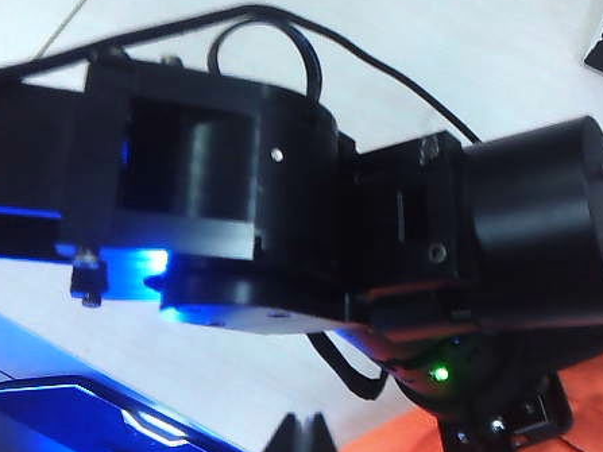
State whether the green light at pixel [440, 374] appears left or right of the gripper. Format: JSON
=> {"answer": "right"}
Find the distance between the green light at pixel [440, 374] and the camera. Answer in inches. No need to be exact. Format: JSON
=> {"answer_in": 9}
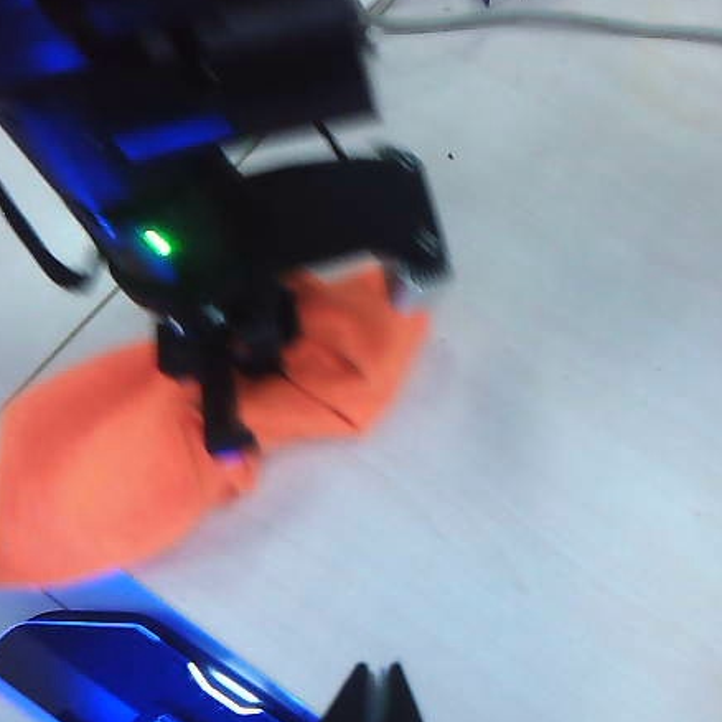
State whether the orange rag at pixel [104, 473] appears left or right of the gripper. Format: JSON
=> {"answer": "left"}
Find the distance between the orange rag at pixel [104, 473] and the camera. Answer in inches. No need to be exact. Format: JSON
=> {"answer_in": 14}
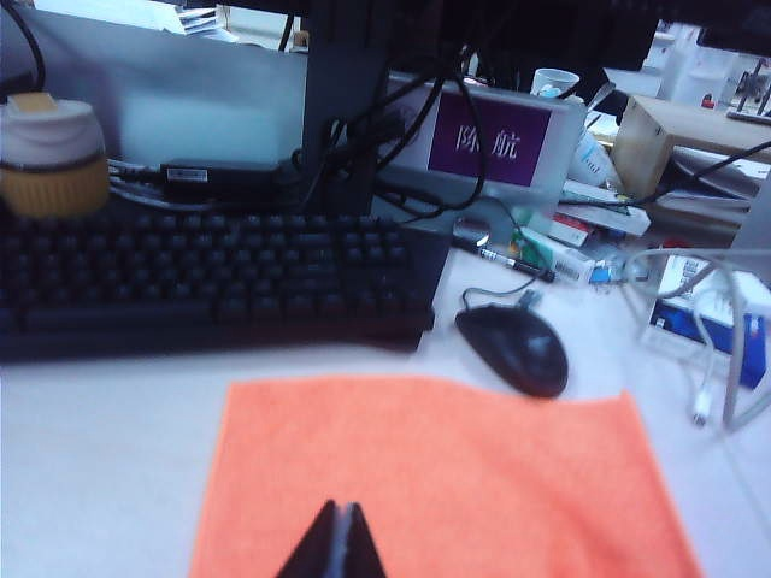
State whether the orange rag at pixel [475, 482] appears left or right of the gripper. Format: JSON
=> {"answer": "right"}
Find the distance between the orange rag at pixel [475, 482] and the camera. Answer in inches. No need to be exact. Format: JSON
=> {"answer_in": 13}
